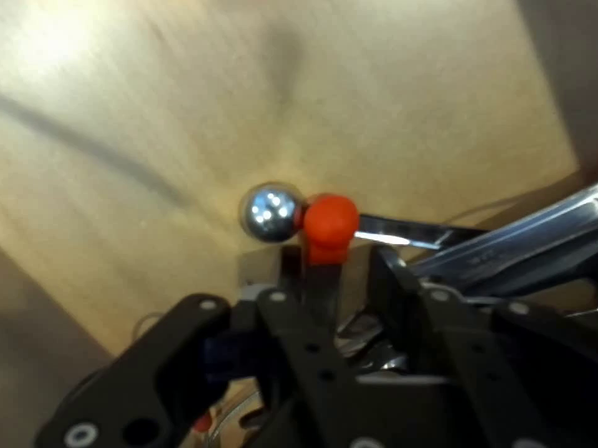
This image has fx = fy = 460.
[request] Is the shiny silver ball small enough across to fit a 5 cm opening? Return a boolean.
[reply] True
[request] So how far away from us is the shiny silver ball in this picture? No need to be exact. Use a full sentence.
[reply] From where the picture was taken, the shiny silver ball is about 16 cm away.
